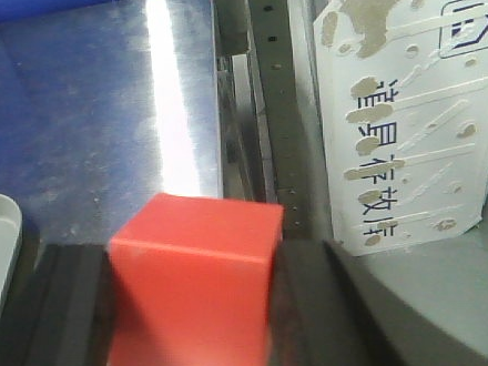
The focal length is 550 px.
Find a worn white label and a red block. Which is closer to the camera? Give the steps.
Worn white label: at (417, 95), depth ≈ 83.4 cm
Red block: at (193, 304), depth ≈ 10.8 cm
Comparison: 10.8 < 83.4
Closer: red block
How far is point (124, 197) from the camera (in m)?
0.355
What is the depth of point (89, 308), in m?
0.091
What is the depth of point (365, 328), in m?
0.085
